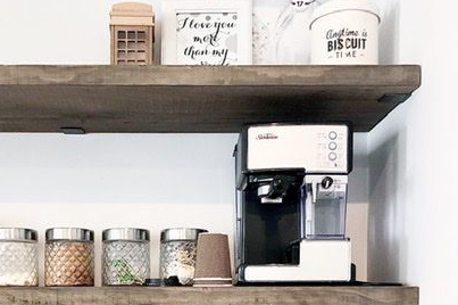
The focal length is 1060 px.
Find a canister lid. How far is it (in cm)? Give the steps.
Position in the image: (346, 7)
Edges: (313, 14), (375, 6)
Size in pixels = sqrt((375 - 313)^2 + (14 - 6)^2) = 63 px
Actual size ≈ 11.7 cm
Distance from the camera = focal length * actual size / size in pixels = 1060 * 11.7 / 63 = 196.9 cm
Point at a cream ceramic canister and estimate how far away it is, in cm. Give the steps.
Position in the image: (346, 32)
Edges: (310, 46), (380, 19)
Size in pixels = sqrt((380 - 310)^2 + (46 - 19)^2) = 75 px
Actual size ≈ 13.7 cm
Distance from the camera = focal length * actual size / size in pixels = 1060 * 13.7 / 75 = 193.6 cm
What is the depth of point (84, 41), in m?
2.256
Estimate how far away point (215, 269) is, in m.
2.027
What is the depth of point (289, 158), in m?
1.960
